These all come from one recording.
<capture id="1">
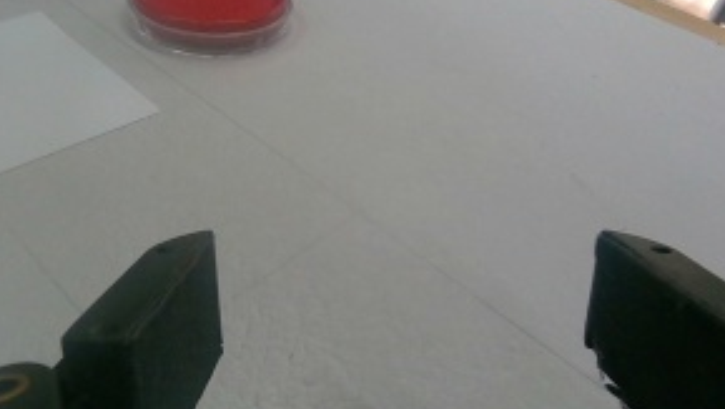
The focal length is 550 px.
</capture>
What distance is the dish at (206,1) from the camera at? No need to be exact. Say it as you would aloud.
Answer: two hundred seventy-four millimetres
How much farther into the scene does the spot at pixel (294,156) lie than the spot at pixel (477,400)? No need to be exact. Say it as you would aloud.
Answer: sixty-six millimetres
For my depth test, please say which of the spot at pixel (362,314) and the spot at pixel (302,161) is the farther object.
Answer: the spot at pixel (302,161)
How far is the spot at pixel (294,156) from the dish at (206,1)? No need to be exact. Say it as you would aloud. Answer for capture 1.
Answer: one hundred thirteen millimetres
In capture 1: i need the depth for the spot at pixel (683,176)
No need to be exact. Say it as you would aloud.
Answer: two hundred forty-one millimetres
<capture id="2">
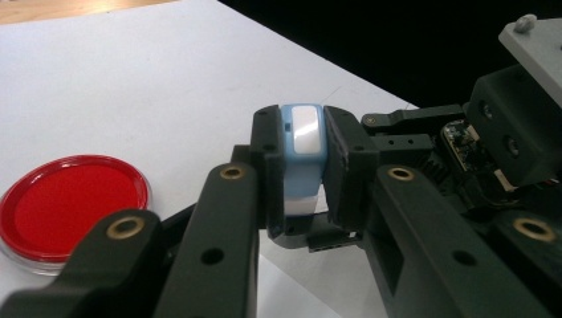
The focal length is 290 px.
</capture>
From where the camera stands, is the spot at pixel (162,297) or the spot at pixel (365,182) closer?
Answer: the spot at pixel (162,297)
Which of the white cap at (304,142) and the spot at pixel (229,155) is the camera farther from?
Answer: the spot at pixel (229,155)
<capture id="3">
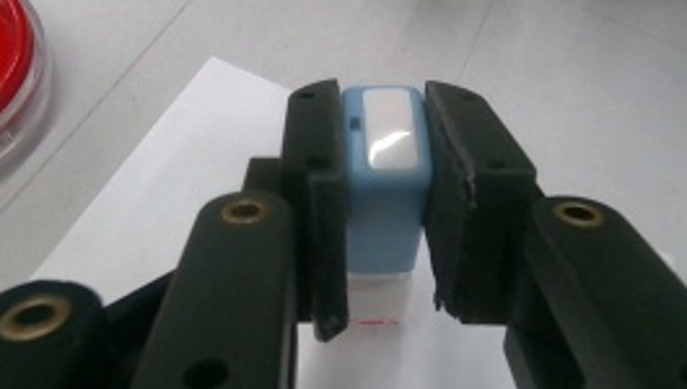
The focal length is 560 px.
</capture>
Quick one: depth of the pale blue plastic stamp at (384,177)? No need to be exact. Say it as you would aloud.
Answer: ninety-three millimetres
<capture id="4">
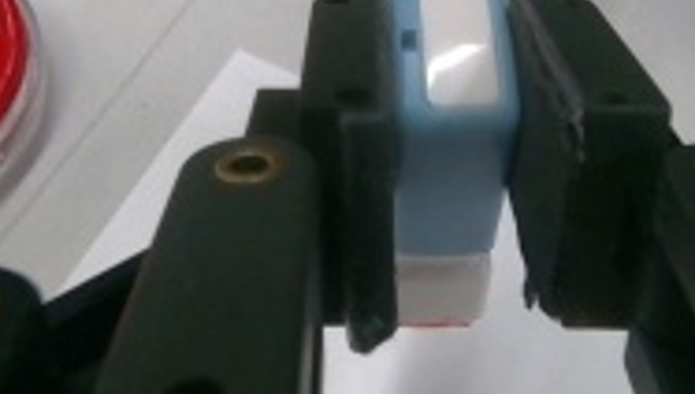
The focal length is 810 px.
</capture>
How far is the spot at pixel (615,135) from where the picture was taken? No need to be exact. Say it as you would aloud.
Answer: seventy-seven millimetres
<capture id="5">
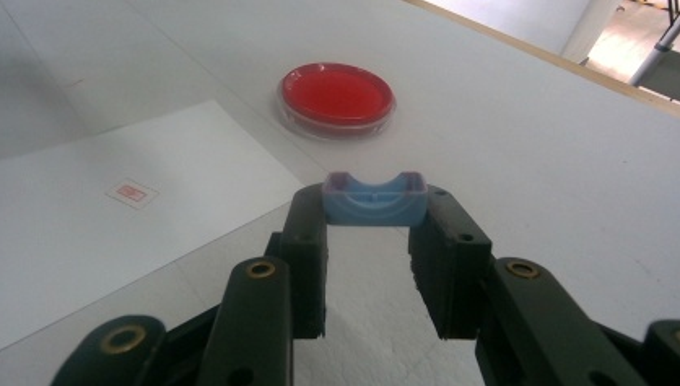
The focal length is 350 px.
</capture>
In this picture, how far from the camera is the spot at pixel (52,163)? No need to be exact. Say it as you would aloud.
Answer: one hundred seventy-nine millimetres
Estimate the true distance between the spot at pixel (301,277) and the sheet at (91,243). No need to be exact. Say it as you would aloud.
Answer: one hundred thirty-one millimetres
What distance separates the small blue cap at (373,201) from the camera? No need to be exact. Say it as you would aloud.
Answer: seventy-seven millimetres
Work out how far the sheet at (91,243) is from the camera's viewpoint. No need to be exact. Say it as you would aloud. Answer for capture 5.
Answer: one hundred fifty millimetres
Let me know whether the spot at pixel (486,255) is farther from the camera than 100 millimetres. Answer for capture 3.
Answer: no
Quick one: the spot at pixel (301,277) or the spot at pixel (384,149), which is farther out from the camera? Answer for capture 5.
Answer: the spot at pixel (384,149)
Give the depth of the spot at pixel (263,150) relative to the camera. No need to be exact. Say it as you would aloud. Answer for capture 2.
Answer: eighty-six millimetres
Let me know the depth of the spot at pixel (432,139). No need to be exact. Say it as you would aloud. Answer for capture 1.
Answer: two hundred thirty-seven millimetres
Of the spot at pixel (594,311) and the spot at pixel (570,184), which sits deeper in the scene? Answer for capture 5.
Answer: the spot at pixel (570,184)
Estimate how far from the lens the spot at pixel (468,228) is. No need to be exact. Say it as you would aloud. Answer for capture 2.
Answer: fifty-nine millimetres
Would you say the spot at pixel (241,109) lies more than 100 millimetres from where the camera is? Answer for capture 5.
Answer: yes
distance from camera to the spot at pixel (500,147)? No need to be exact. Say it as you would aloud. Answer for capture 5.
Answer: two hundred forty millimetres
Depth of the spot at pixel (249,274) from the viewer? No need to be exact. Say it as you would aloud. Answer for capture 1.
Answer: one hundred seventy millimetres
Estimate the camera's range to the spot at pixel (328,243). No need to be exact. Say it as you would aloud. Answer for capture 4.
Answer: eighty-four millimetres
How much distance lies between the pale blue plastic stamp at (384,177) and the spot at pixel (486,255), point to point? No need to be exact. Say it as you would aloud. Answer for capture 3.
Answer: twenty-one millimetres
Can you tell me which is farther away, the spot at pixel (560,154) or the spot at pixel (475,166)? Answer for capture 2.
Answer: the spot at pixel (475,166)
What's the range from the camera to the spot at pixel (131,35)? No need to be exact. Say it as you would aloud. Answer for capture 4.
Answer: two hundred four millimetres
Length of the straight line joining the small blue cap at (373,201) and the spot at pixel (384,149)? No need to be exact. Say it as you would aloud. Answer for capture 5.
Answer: one hundred forty-nine millimetres
